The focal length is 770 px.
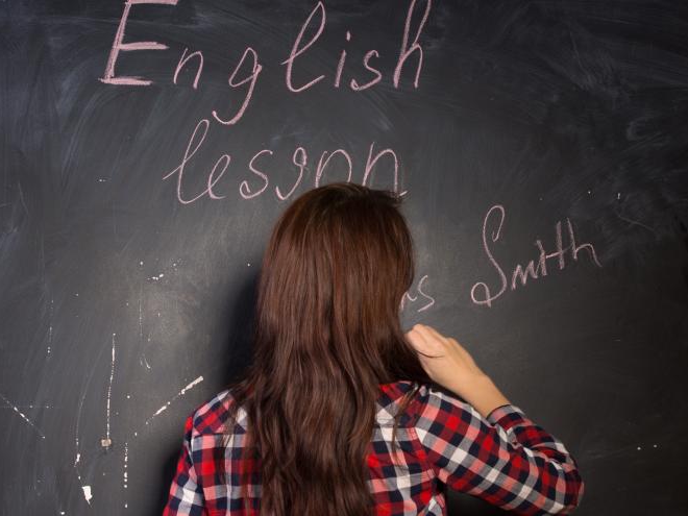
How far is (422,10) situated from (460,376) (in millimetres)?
806

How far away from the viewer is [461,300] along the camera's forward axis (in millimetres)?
1556

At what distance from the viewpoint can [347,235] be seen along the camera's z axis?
1.01 m

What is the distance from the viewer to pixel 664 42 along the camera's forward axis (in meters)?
1.60

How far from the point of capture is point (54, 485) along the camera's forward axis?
1458mm

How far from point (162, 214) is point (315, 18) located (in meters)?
0.50

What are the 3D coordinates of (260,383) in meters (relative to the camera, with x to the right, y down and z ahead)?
(-0.11, 0.17, 1.04)

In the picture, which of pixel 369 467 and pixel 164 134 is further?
pixel 164 134

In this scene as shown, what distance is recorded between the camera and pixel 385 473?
3.31 feet

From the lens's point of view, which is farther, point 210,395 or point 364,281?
point 210,395

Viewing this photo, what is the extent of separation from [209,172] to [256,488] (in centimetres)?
69

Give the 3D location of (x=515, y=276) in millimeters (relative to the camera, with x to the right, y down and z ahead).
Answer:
(350, 38, 1558)

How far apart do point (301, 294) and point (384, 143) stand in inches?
24.7

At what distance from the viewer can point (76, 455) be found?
1.47 m

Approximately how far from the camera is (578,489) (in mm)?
1047

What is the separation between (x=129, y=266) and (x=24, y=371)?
28cm

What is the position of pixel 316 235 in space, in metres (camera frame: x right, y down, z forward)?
(-0.04, -0.03, 1.00)

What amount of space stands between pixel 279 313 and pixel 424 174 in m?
0.64

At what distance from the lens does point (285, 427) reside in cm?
102

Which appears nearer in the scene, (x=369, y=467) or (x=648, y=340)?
(x=369, y=467)

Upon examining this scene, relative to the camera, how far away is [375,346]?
3.32ft
